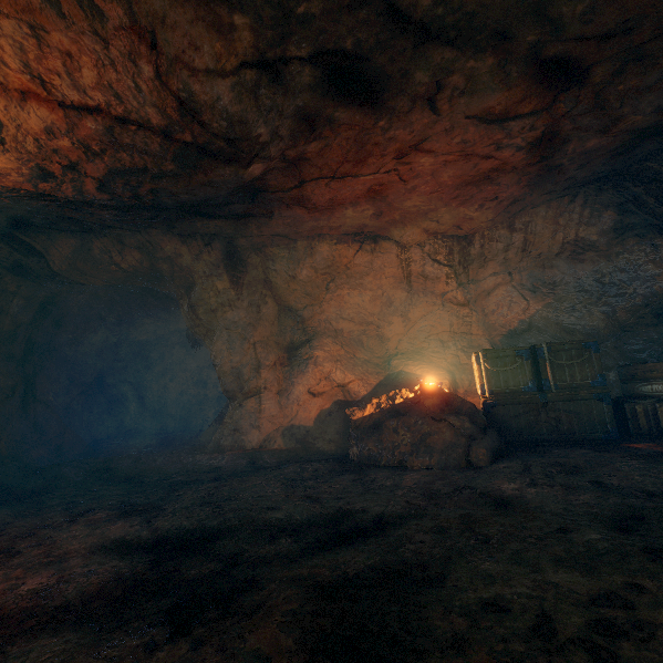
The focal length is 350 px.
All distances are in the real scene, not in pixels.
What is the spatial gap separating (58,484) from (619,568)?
364 inches

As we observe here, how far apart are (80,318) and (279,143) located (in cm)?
1023

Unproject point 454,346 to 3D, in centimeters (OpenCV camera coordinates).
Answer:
(357, 44, 1029)

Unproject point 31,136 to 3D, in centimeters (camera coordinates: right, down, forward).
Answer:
(-361, -235, 425)

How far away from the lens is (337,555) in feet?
10.7

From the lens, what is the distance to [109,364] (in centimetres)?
1490

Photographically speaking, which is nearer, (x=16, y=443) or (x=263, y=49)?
(x=263, y=49)

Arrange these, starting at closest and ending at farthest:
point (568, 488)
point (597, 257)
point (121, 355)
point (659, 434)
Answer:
point (568, 488)
point (659, 434)
point (597, 257)
point (121, 355)

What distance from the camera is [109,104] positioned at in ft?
12.7

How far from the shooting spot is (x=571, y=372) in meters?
6.42

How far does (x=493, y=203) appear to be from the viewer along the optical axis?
7.62 metres

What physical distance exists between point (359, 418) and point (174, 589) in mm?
5169

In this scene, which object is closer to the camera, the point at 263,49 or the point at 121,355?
the point at 263,49

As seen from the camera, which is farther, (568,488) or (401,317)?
(401,317)

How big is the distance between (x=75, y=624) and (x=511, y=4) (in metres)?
6.59

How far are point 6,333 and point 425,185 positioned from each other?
10139 mm

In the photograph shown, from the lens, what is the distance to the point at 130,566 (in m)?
3.48

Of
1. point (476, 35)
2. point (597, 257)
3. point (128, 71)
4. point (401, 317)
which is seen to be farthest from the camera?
point (401, 317)

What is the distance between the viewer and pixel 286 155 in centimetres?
510

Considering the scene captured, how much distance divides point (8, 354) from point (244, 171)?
27.0 ft

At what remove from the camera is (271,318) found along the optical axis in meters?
10.0

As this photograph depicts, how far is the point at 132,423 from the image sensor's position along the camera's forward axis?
51.8ft

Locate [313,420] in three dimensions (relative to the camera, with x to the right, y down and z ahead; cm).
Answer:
(-47, 233, 937)
